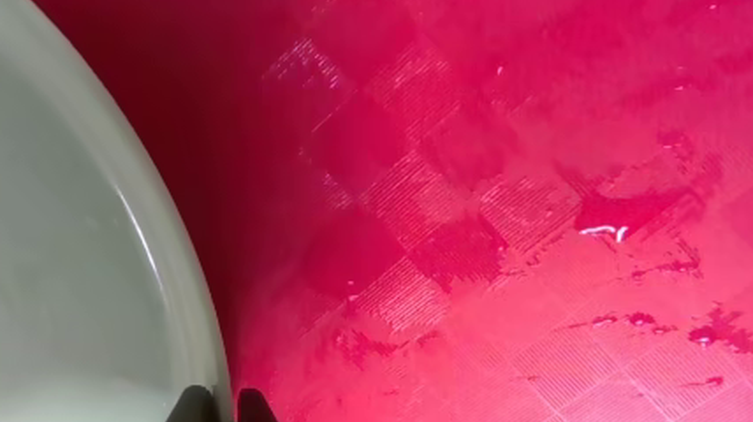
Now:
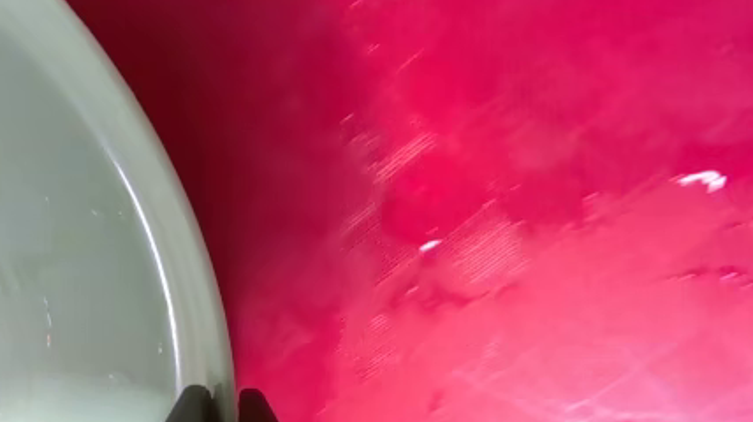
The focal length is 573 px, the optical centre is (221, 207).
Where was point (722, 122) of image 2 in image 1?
[620, 176]
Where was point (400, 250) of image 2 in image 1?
[322, 303]
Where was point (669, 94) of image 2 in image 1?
[568, 150]
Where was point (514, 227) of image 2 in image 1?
[430, 279]
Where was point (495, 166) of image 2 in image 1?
[407, 221]
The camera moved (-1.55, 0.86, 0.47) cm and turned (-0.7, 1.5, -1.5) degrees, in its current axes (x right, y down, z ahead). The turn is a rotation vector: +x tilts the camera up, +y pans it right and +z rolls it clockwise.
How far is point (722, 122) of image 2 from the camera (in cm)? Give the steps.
Match in image 1: (620, 176)
Lens distortion: small
Corrected for the turn = (620, 176) rotated by (0.7, -1.5, 1.5) degrees = (599, 180)
Parallax in x = 599 − 722 = -123 px
Pixels from centre = 599 − 221 = 378 px
Depth = (focal length × move right − pixels from centre × move ahead) ÷ parallax = (573 × (-1.55) − 378 × 0.47) ÷ (-123) = (-888.15 − 177.66) ÷ (-123) = -1065.81 ÷ (-123) = 8.7 cm
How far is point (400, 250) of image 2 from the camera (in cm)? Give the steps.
Match in image 1: (322, 303)
Lens distortion: small
Corrected for the turn = (322, 303) rotated by (0.7, -1.5, 1.5) degrees = (304, 298)
Parallax in x = 304 − 400 = -96 px
Pixels from centre = 304 − 221 = 83 px
Depth = (focal length × move right − pixels from centre × move ahead) ÷ parallax = (573 × (-1.55) − 83 × 0.47) ÷ (-96) = (-888.15 − 39.01) ÷ (-96) = -927.16 ÷ (-96) = 9.7 cm
